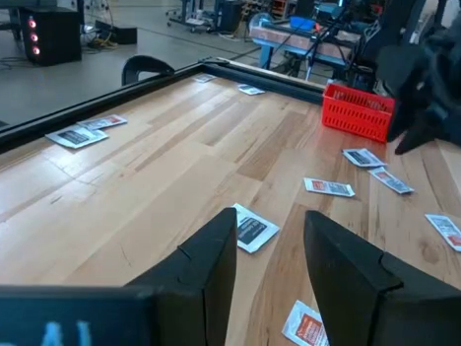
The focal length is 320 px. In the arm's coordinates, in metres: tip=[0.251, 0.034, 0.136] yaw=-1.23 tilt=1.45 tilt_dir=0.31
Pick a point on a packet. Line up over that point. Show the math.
Packet: pixel (250, 229)
Going straight down, the gripper lands: below the image
Gap right in the image: about 0.018 m
Gap up in the image: about 0.174 m
Image right, in the arm's axes = (cos(yaw), sin(yaw)) = (cos(-1.23), sin(-1.23)) = (0.334, -0.942)
Image up, in the arm's axes = (-sin(yaw), cos(yaw)) = (0.942, 0.334)
Move = gap right * image right + gap up * image up = 0.018 * (0.334, -0.942) + 0.174 * (0.942, 0.334) = (0.170, 0.041) m
New position = tip + move = (0.251, 0.034) + (0.170, 0.041) = (0.421, 0.075) m
Length of the move = sqrt(0.170^2 + 0.041^2) = 0.175 m
Lined up before moving (within 0.02 m)? 0.175 >= 0.02, so no
